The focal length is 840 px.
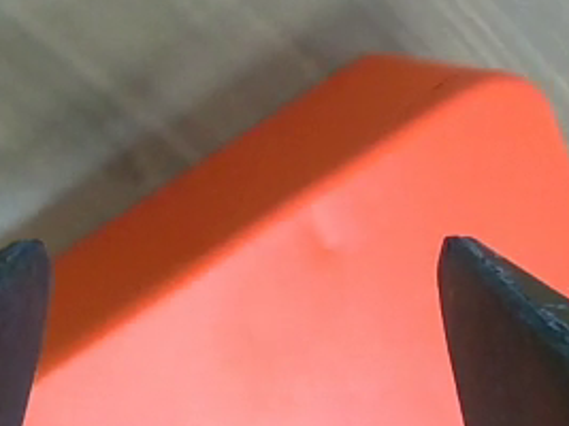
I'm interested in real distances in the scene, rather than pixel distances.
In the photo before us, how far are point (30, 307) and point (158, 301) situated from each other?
0.228 feet

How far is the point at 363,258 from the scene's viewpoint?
227mm

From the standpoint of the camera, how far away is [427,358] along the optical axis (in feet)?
0.802

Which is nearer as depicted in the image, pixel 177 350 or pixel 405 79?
pixel 177 350

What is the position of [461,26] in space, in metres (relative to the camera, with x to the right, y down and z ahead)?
(0.065, -0.069, 0.306)

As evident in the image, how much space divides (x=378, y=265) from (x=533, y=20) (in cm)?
14.6

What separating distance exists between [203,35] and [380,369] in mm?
115

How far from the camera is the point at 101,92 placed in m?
0.250

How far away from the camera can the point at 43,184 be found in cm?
24.9

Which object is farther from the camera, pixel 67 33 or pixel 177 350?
pixel 67 33

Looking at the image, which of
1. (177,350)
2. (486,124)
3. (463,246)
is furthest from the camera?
(486,124)

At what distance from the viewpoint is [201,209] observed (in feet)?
0.779

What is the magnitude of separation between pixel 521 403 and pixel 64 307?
0.476 feet

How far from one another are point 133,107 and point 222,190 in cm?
4.1

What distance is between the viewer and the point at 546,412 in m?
0.100

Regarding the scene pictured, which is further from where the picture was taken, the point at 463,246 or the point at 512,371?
the point at 463,246

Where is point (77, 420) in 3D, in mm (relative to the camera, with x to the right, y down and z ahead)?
(-51, 51, 205)

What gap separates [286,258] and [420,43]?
120 mm

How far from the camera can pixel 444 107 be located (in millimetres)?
227

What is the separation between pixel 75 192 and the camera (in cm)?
25.5

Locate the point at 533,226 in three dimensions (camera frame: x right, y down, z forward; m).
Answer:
(0.073, 0.004, 0.249)

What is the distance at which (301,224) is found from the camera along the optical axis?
21.8 centimetres

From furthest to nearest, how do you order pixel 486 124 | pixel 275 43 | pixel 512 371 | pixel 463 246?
pixel 275 43
pixel 486 124
pixel 463 246
pixel 512 371
